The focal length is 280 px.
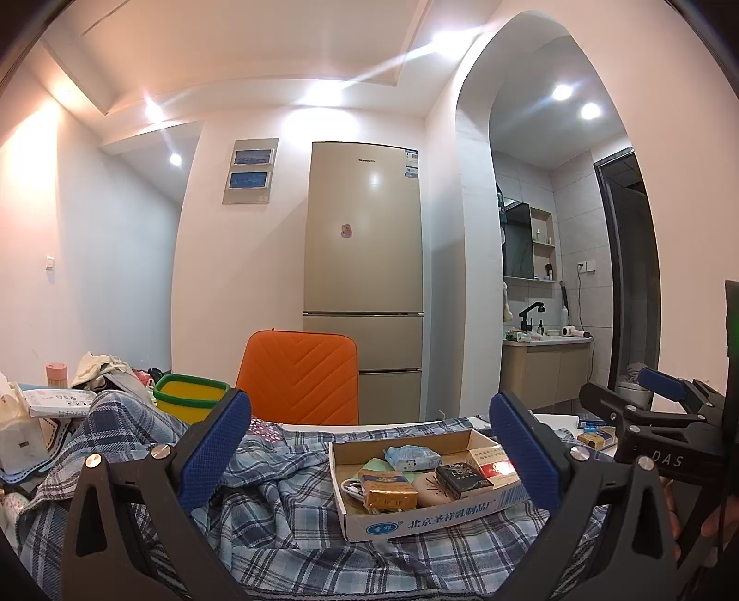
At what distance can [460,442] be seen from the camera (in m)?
0.424

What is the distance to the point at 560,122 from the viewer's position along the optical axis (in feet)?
4.496

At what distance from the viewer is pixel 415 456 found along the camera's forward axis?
36.3 centimetres

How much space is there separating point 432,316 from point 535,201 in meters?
1.387

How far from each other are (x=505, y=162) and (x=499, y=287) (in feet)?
4.296

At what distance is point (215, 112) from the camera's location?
1.565 metres

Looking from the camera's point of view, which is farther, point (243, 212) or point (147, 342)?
point (147, 342)

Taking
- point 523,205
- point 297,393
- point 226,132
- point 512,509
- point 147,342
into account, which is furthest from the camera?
point 147,342

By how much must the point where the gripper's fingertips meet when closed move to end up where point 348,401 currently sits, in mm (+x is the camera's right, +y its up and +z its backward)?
(-51, -203, -566)

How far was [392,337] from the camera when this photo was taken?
1.215 meters

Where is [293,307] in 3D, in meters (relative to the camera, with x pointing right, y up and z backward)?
(-0.444, 0.005, -1.655)

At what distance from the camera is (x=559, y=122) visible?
54.40 inches

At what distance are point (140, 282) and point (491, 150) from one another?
3.717 m

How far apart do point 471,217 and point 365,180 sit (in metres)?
0.594

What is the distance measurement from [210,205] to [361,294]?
123.5 cm

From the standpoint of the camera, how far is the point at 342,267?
118.9cm

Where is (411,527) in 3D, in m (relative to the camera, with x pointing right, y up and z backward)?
(0.044, -0.218, -0.219)

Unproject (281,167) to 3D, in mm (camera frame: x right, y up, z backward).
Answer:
(-568, 932, -1649)

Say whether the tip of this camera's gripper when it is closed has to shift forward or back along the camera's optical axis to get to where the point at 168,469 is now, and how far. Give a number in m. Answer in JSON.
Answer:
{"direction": "back", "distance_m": 0.073}

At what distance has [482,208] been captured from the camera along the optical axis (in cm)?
138.9

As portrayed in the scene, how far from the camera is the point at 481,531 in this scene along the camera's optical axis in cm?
21.6

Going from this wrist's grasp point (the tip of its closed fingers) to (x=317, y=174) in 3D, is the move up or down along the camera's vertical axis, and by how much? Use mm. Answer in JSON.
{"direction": "up", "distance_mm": 644}

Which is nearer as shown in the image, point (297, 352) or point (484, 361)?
point (297, 352)

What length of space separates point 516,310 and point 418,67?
5.945 feet

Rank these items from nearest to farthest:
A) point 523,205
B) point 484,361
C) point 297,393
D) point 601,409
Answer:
1. point 601,409
2. point 297,393
3. point 484,361
4. point 523,205

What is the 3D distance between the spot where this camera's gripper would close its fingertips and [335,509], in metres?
0.234

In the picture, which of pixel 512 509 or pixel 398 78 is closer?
pixel 512 509
